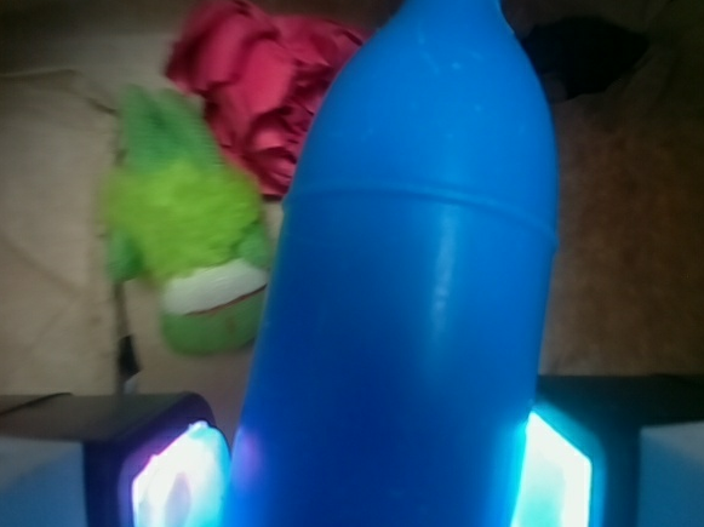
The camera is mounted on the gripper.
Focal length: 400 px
1. Is the green plush @ (185, 240) further back in the scene than the point at (138, 365)?
nope
2. what is distance between the point at (139, 21) and the green plush @ (185, 240)
0.08m
3. Would you say the point at (79, 200) sits under 0.28m away from the camera?
yep
4. How far is the point at (173, 22) from where the picture was taken?
0.12m
5. What's the z-distance of the point at (567, 104) from the camera?
0.14m
